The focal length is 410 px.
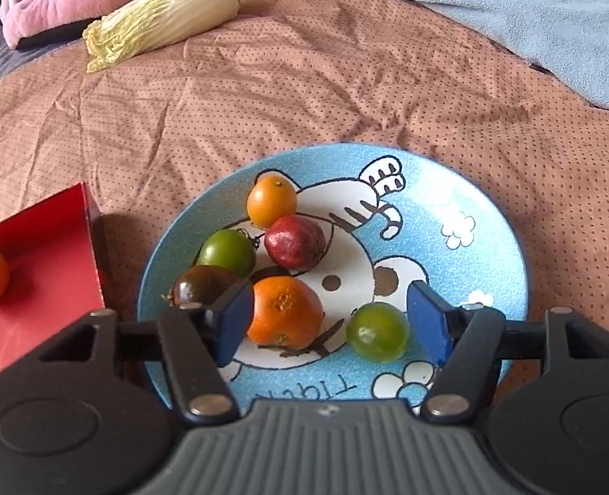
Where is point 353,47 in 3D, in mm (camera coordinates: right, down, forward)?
(49, -202, 374)

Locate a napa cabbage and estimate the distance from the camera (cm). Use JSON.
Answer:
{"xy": [160, 18], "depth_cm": 40.0}

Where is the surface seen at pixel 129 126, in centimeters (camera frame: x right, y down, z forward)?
(-16.6, -10.8, 34.2)

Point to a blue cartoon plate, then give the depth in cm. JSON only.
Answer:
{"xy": [482, 203], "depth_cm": 21.1}

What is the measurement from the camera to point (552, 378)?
62 mm

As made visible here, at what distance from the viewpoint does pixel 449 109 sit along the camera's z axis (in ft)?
0.958

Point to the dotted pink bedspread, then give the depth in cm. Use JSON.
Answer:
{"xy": [378, 61], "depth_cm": 35.5}

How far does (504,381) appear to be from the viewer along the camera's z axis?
16.5 centimetres

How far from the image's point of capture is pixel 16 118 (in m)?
0.385

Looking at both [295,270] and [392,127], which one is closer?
[295,270]

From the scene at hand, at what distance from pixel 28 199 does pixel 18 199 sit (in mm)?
15

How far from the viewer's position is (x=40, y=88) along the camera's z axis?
1.381 ft

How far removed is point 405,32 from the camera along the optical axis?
15.28 inches

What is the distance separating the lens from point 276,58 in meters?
0.369

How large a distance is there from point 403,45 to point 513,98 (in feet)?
0.424

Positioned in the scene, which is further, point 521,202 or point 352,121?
point 352,121

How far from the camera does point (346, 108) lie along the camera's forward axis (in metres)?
0.307

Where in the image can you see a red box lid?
[24, 345]

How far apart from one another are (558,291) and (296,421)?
7.59 inches

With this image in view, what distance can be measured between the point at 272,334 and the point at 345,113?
0.191 meters

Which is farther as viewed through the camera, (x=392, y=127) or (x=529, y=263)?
(x=392, y=127)
